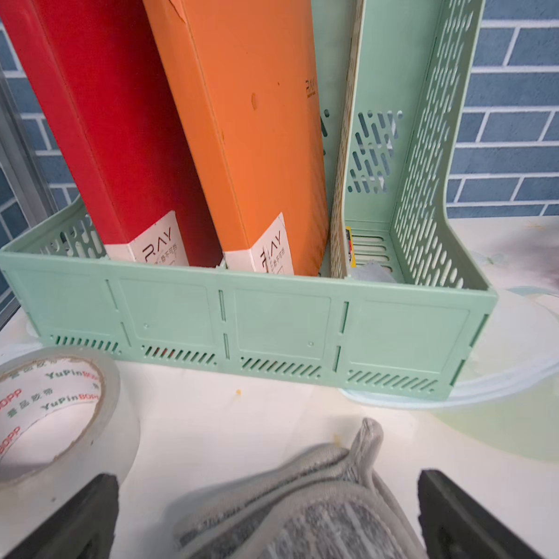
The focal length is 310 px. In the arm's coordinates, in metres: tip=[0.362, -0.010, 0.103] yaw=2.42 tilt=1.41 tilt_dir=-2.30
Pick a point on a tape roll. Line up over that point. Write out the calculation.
Tape roll: at (23, 425)
Going straight down, the gripper lands at: (269, 553)
Offset right in the image ~ -0.158 m
Offset up in the image ~ 0.067 m
Image right, in the arm's axes = (cos(yaw), sin(yaw)) = (cos(2.42), sin(2.42)) = (-0.751, 0.661)
Image up, in the arm's axes = (-sin(yaw), cos(yaw)) = (-0.661, -0.751)
Move = offset right * image right + offset up * image up = -0.158 * (-0.751, 0.661) + 0.067 * (-0.661, -0.751) = (0.074, -0.155) m
New position = tip + move = (0.362, -0.010) + (0.074, -0.155) = (0.436, -0.165) m
Distance to move = sqrt(0.074**2 + (-0.155)**2) = 0.172 m
Lined up before the move (within 0.02 m)? 0.172 >= 0.02, so no
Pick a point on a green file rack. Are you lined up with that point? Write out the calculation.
Green file rack: at (265, 319)
Going straight down, the gripper lands at: (269, 553)
Offset right in the image ~ -0.002 m
Offset up in the image ~ 0.109 m
Image right, in the arm's axes = (cos(yaw), sin(yaw)) = (cos(2.42), sin(2.42)) = (-0.751, 0.661)
Image up, in the arm's axes = (-sin(yaw), cos(yaw)) = (-0.661, -0.751)
Move = offset right * image right + offset up * image up = -0.002 * (-0.751, 0.661) + 0.109 * (-0.661, -0.751) = (-0.071, -0.083) m
New position = tip + move = (0.362, -0.010) + (-0.071, -0.083) = (0.291, -0.093) m
Distance to move = sqrt((-0.071)**2 + (-0.083)**2) = 0.109 m
Lined up (within 0.02 m)? 0.109 >= 0.02, so no
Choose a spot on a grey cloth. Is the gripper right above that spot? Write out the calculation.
Grey cloth: at (304, 513)
Going straight down, the gripper lands at: (269, 553)
Offset right in the image ~ 0.018 m
Offset up in the image ~ 0.016 m
Image right, in the arm's axes = (cos(yaw), sin(yaw)) = (cos(2.42), sin(2.42)) = (-0.751, 0.661)
Image up, in the arm's axes = (-sin(yaw), cos(yaw)) = (-0.661, -0.751)
Move = offset right * image right + offset up * image up = 0.018 * (-0.751, 0.661) + 0.016 * (-0.661, -0.751) = (-0.024, 0.000) m
New position = tip + move = (0.362, -0.010) + (-0.024, 0.000) = (0.338, -0.010) m
Distance to move = sqrt((-0.024)**2 + 0.000**2) = 0.024 m
Lined up (within 0.02 m)? 0.024 >= 0.02, so no
